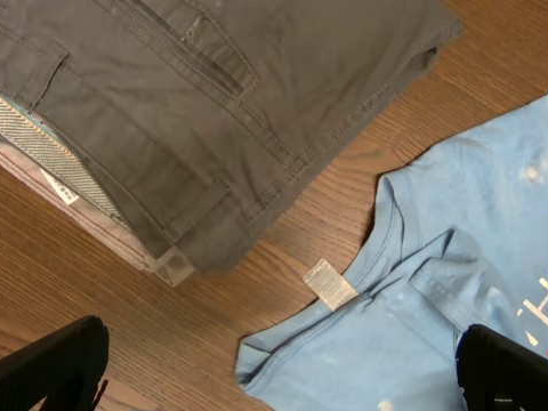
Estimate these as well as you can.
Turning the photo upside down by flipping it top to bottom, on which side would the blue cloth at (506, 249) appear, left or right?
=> Right
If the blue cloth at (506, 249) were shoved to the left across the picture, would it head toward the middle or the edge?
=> The middle
